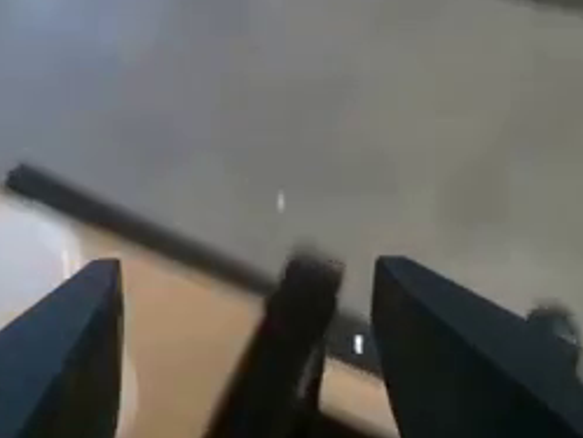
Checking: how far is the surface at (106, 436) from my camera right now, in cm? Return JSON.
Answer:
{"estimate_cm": 9.1}
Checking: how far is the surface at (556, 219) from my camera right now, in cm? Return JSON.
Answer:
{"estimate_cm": 141.2}
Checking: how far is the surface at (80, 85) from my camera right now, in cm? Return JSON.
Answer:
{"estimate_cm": 152.1}
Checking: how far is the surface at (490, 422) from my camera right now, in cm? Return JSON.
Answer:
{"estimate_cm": 7.8}
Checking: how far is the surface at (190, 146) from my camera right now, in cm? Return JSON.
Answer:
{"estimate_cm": 145.6}
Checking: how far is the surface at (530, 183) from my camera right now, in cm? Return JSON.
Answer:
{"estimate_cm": 144.9}
